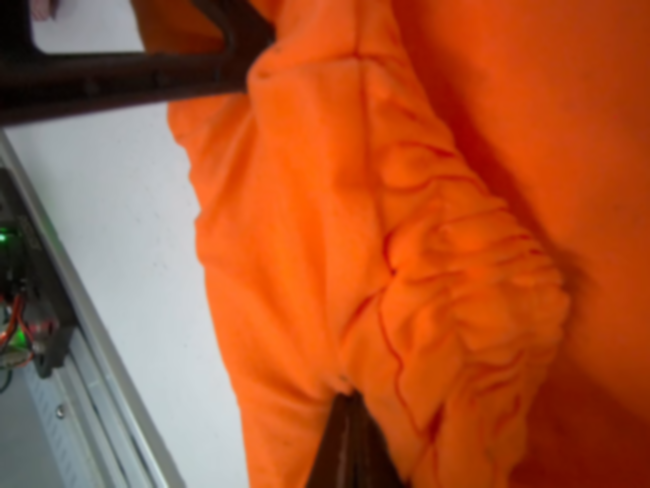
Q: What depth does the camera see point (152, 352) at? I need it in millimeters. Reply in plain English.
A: Depth: 159 mm.
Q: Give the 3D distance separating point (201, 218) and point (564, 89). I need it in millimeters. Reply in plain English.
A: Straight line: 104 mm.
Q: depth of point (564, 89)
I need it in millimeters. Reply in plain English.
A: 58 mm, roughly.
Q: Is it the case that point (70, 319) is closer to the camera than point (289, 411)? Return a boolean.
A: false
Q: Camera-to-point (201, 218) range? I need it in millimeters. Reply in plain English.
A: Estimated at 100 mm.
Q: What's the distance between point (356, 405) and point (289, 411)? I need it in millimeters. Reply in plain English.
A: Estimated: 22 mm.
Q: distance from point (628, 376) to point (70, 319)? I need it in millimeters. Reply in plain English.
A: Around 282 mm, point to point.
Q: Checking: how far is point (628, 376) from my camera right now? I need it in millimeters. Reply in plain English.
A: The depth is 60 mm.
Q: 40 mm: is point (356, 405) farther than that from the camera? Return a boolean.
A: true
